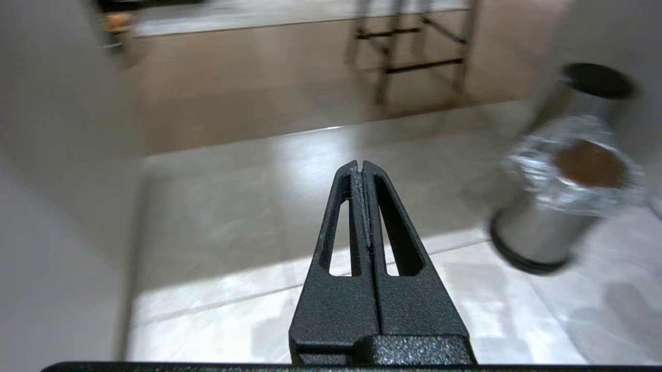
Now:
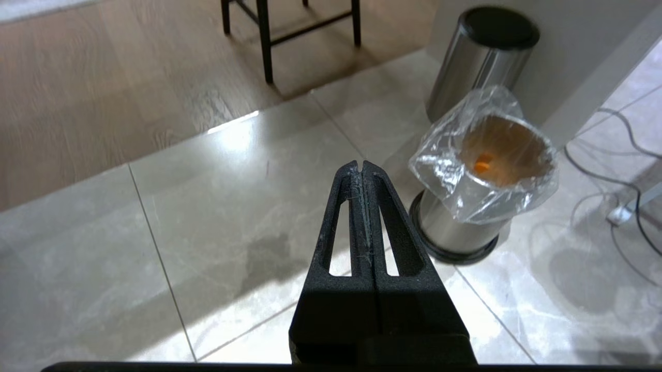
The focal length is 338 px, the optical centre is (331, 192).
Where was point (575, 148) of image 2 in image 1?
[660, 203]
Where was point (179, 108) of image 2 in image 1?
[305, 109]
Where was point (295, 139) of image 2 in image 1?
[395, 148]
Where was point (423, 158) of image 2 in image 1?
[513, 157]
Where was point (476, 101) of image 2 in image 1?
[570, 123]
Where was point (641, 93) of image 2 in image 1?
out of view
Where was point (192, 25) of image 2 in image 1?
[322, 53]
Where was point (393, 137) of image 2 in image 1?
[481, 162]
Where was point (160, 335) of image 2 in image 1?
[269, 260]
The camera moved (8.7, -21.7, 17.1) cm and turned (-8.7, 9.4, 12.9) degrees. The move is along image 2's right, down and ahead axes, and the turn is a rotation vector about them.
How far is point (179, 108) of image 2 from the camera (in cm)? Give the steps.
Match in image 1: (305, 109)
Lens distortion: small
Corrected for the turn = (305, 109) rotated by (8.7, -9.4, -12.9) degrees = (220, 64)
Shift in y = 64 - 108 = -44 px
Pixels from centre = 64 - 192 = -128 px
Depth = (focal length * move down - pixels from centre * move ahead) / shift = (338 * (-21.7) - (-128) * 17.1) / (-44) = (-7334.6 - (-2188.8)) / (-44) = -5145.8 / (-44) = 117.0 cm
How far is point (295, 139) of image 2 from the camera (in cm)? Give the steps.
Match in image 1: (395, 148)
Lens distortion: small
Corrected for the turn = (395, 148) rotated by (8.7, -9.4, -12.9) degrees = (323, 88)
Shift in y = 88 - 139 = -51 px
Pixels from centre = 88 - 192 = -104 px
Depth = (focal length * move down - pixels from centre * move ahead) / shift = (338 * (-21.7) - (-104) * 17.1) / (-51) = (-7334.6 - (-1778.4)) / (-51) = -5556.2 / (-51) = 108.9 cm
